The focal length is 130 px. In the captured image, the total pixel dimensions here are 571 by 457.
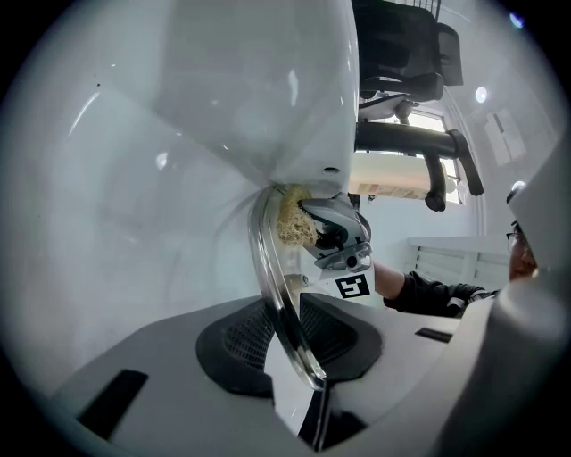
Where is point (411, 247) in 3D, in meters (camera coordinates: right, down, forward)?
(3.213, 0.468, 2.742)

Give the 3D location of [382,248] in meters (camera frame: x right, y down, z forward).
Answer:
(2.396, 0.479, 2.977)

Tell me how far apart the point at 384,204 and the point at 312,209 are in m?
3.851

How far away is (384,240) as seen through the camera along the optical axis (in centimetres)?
298.1

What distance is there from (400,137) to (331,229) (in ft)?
0.539

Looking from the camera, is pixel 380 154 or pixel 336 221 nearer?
pixel 336 221

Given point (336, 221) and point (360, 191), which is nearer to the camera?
point (336, 221)

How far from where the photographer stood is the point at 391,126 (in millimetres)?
125

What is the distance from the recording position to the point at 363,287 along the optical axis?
19.4 centimetres

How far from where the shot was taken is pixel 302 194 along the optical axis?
7.24 inches

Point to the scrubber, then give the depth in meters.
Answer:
(290, 220), 0.153 meters

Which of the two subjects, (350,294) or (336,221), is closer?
(336,221)

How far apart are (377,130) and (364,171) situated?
110 millimetres

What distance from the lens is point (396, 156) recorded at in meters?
0.205

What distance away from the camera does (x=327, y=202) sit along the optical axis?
0.170 meters

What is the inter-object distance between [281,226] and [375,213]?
372.0cm

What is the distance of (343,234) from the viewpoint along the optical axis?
0.185 m

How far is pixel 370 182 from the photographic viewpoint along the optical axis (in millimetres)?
237
